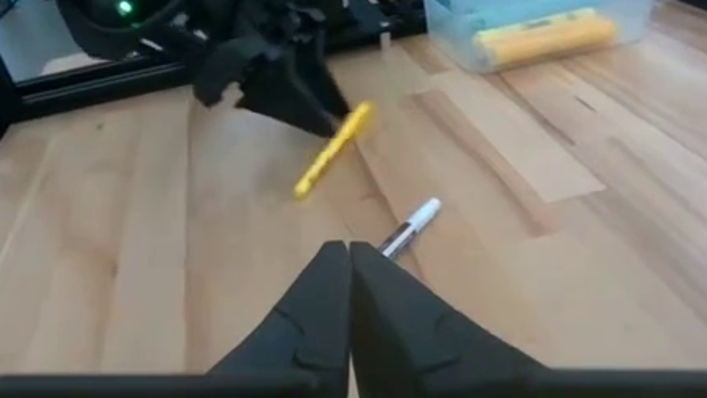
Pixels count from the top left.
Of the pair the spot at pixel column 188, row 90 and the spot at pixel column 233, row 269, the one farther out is the spot at pixel column 188, row 90.
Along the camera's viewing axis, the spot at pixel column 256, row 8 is 14.4 in out.
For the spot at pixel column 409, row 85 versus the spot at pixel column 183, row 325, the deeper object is the spot at pixel column 409, row 85.
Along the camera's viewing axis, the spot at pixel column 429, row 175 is 15.0 in out.
